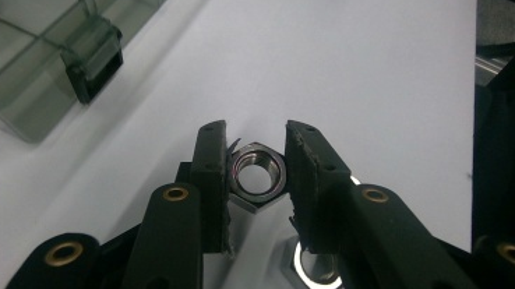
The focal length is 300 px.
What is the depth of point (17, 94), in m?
0.096
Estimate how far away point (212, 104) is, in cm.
14.6
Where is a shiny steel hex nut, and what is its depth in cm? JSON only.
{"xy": [268, 197], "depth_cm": 9.4}
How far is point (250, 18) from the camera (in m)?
0.178
